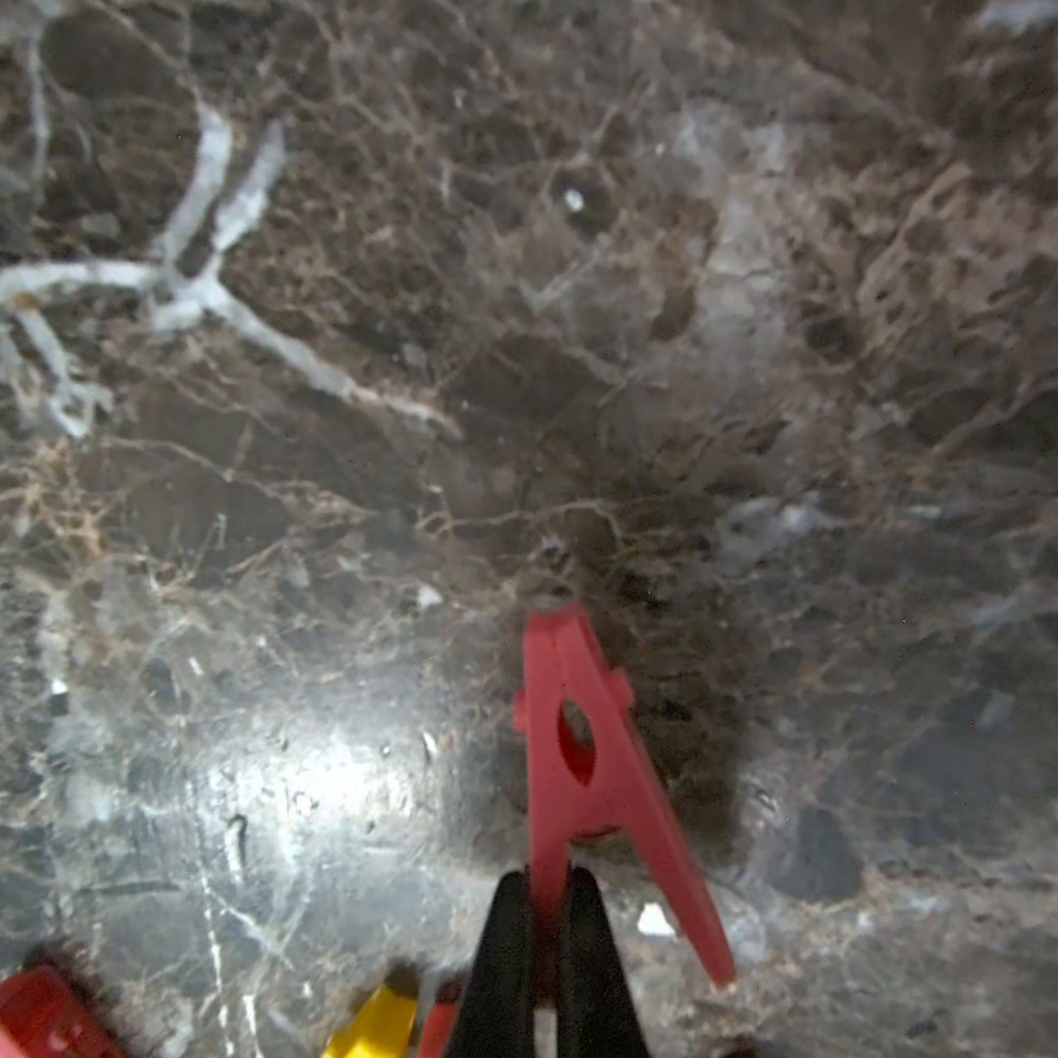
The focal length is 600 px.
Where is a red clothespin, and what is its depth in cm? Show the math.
Position in the image: (596, 792)
Edge pixels: (530, 838), (662, 787)
Span in pixels = √((662 − 530)² + (838 − 787)²) = 142 px
True span ≈ 1.9 cm
Distance = focal length × true span ÷ span in pixels = 600 × 1.9 ÷ 142 = 8.0 cm
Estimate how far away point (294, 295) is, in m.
0.097
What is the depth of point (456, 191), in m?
0.092
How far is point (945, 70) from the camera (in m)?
0.084
